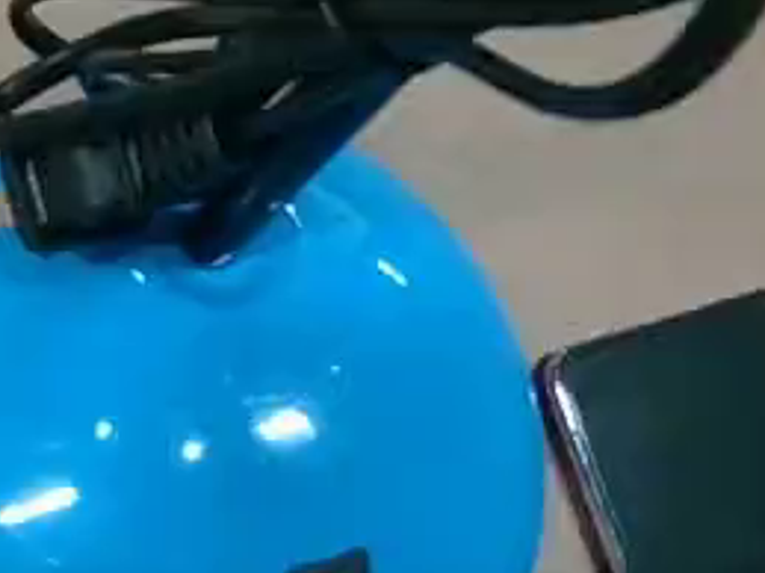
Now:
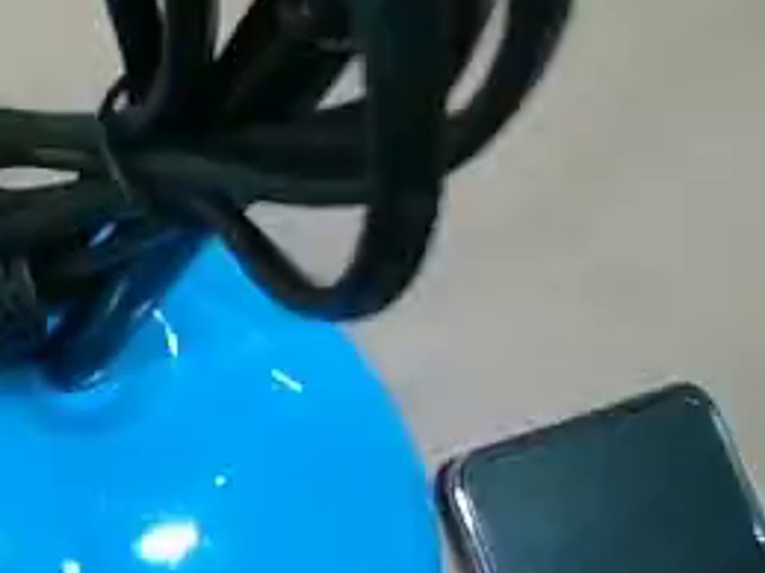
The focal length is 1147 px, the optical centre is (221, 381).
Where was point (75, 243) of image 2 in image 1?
[256, 102]
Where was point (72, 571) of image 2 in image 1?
[194, 453]
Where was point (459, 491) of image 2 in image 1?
[558, 385]
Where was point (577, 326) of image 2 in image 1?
[663, 233]
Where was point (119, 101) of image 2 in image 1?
out of view
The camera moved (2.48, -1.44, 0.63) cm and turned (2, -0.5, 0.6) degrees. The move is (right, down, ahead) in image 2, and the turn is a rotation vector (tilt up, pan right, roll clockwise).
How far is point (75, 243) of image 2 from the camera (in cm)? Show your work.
Match in image 1: (256, 102)
Lens distortion: small
Corrected for the turn = (256, 102) rotated by (-2, 0.5, -0.6) degrees = (263, 144)
Shift in x = 263 - 75 = 188 px
Pixels from centre = 263 - 221 = 42 px
Depth = (focal length × move right - pixels from centre × move ahead) / shift = (1147 × 2.48 - 42 × 0.63) / 188 = (2844.56 - 26.46) / 188 = 2818.1 / 188 = 15.0 cm
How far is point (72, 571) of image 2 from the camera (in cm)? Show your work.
Match in image 1: (194, 453)
Lens distortion: small
Corrected for the turn = (194, 453) rotated by (-2, 0.5, -0.6) degrees = (205, 494)
Shift in x = 205 - 72 = 133 px
Pixels from centre = 205 - 221 = -16 px
Depth = (focal length × move right - pixels from centre × move ahead) / shift = (1147 × 2.48 - (-16) × 0.63) / 133 = (2844.56 - (-10.08)) / 133 = 2854.64 / 133 = 21.5 cm
